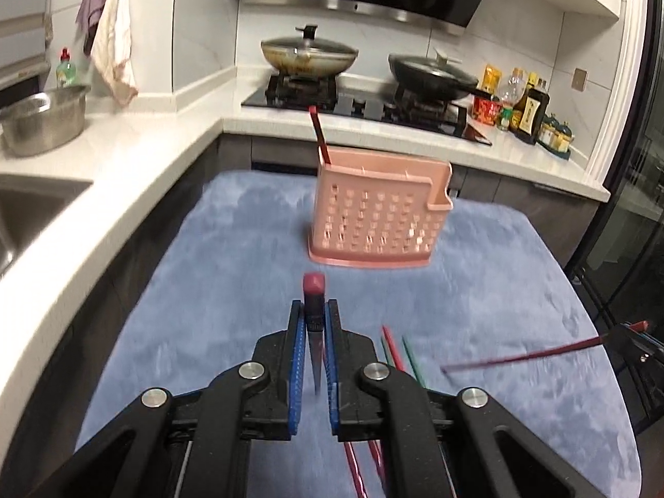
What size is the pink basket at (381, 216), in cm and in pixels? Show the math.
Actual size ≈ 15.9 cm
Edges: (375, 267), (389, 153)
Size in pixels = √((389 − 375)² + (267 − 153)²) = 115 px
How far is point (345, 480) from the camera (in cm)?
21.5
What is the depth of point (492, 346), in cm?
34.3
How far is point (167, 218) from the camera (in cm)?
54.8
